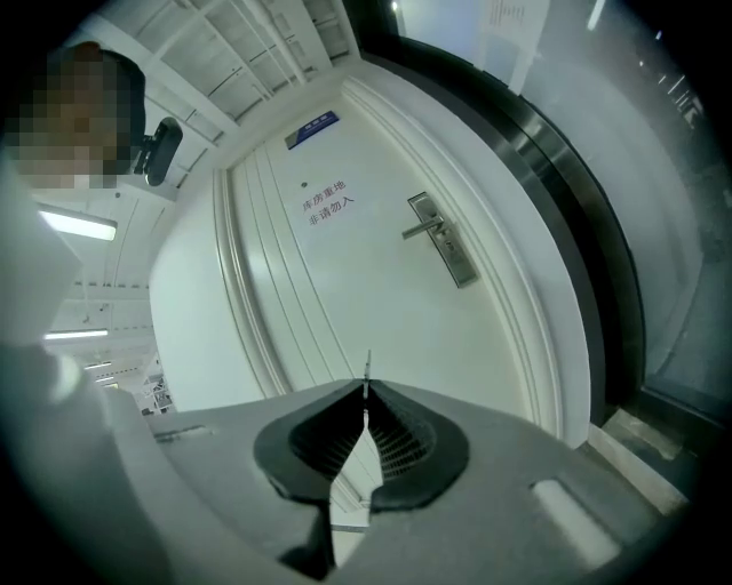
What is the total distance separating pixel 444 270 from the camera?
0.49 metres

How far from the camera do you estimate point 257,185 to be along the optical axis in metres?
0.68

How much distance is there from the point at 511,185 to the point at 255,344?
43.09 inches

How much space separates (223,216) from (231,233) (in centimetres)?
14.1

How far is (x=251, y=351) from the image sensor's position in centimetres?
59.4

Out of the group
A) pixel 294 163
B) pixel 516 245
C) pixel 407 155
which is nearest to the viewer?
pixel 516 245

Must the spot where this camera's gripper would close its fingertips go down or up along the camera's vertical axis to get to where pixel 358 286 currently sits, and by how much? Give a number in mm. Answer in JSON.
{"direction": "up", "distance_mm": 74}

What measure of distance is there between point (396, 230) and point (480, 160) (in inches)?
15.57

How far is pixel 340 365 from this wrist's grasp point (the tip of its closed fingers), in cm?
50.0

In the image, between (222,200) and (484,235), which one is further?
(222,200)

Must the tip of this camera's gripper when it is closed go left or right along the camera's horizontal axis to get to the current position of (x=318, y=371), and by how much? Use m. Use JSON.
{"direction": "left", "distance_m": 0.167}

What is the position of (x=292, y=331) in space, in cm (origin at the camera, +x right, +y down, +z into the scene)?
(-27.8, 14.7, 60.4)

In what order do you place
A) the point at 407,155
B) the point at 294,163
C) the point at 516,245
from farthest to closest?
the point at 294,163, the point at 407,155, the point at 516,245

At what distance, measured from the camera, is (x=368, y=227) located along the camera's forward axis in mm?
551

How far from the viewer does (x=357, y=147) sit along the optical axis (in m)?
0.57

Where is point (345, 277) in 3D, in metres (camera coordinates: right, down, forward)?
(-0.068, -0.052, 0.563)

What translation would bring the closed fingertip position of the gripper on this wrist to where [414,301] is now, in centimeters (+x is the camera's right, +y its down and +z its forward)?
(15.3, -2.7, 40.4)

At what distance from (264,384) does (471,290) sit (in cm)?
81.9

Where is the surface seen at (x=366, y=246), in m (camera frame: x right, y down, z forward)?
(0.000, -0.153, 0.551)

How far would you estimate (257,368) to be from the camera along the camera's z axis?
58.6 cm

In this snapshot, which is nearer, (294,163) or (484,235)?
(484,235)

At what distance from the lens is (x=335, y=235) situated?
577mm

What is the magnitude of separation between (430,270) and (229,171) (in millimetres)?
1246

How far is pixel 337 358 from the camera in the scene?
0.56 meters

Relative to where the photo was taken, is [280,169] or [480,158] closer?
[480,158]

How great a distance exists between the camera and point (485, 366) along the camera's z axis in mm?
450

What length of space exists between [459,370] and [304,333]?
1.754ft
